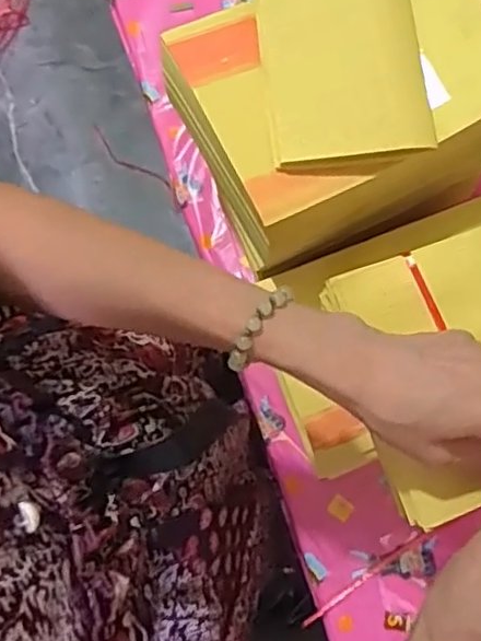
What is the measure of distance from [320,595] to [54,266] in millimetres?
410

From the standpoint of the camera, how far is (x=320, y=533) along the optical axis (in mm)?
633

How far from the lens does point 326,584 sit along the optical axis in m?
0.619

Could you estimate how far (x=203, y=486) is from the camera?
0.488m

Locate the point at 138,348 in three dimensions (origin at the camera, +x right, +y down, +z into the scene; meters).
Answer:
(-0.072, 0.019, 0.532)

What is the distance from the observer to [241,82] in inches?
18.60

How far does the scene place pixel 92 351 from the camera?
489 mm

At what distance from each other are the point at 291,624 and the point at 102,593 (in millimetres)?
932

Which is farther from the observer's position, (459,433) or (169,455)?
(169,455)

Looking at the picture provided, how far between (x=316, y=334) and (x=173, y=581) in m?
0.189

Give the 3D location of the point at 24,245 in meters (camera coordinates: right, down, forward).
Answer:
(-0.102, -0.038, 0.350)

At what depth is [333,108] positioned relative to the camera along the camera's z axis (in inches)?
18.15

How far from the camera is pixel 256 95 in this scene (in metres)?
0.470

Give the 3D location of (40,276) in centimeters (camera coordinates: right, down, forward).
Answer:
(-9.5, -2.3, 35.6)

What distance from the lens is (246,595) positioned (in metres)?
0.571

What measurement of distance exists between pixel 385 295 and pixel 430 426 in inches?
3.98

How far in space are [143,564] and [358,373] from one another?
15.1cm

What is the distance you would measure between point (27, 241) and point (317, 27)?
25.9 cm

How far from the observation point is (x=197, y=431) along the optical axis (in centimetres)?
45.7
